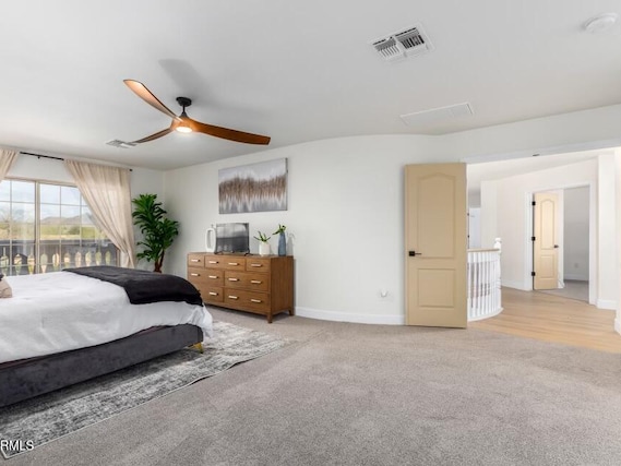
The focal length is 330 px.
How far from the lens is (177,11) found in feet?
6.22

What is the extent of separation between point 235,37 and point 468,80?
1.95 meters

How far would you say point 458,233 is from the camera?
4.09 metres

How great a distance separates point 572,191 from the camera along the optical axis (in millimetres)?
8438

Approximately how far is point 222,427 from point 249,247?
3.42 meters

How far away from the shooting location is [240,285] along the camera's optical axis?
4.64 m

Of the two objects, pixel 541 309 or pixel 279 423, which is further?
pixel 541 309

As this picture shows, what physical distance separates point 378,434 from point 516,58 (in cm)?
277

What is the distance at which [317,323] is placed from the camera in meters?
4.33

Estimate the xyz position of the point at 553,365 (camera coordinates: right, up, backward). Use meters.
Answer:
(2.17, -1.18, -2.97)

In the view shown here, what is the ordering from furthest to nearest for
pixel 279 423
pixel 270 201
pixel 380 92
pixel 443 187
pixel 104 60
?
pixel 270 201 → pixel 443 187 → pixel 380 92 → pixel 104 60 → pixel 279 423

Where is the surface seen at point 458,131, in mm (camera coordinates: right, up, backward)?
(1862, 1274, -4170)

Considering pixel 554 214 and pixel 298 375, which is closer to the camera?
pixel 298 375

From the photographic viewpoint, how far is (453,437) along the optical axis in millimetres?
1913

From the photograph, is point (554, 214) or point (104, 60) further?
point (554, 214)

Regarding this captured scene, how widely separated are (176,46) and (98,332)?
215 centimetres

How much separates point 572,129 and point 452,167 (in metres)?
1.21

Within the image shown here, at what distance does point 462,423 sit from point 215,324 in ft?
9.88

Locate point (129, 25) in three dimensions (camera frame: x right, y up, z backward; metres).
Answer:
(-1.12, 1.28, -2.02)

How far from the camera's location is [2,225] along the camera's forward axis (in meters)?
4.65

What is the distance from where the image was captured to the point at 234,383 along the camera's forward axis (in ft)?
8.38

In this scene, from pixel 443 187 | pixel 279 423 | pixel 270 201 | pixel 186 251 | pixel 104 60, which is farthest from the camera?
pixel 186 251

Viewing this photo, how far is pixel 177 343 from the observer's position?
118 inches
